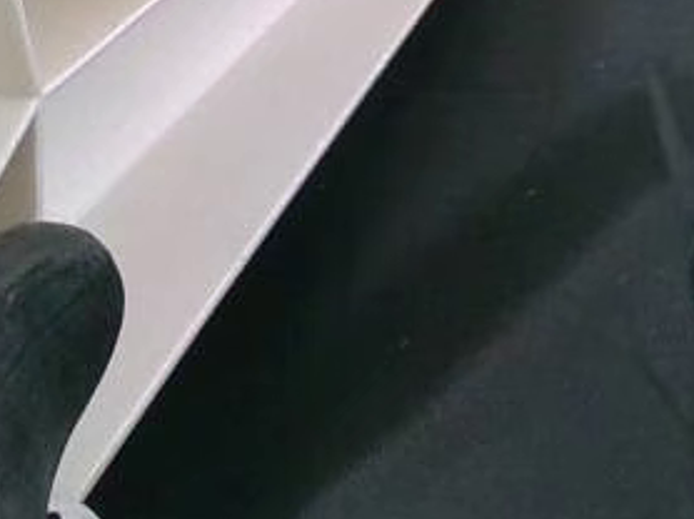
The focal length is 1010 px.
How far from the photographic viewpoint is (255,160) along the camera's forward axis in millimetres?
183

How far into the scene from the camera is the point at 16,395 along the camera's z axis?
7.7 cm

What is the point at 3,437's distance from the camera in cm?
7.6

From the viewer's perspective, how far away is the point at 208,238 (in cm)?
16.3

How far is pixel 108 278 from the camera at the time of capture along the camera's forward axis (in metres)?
0.10

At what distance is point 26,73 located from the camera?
11.0cm

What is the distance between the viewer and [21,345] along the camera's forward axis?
0.256 ft

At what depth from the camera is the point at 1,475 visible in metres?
0.08

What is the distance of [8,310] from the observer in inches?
3.00
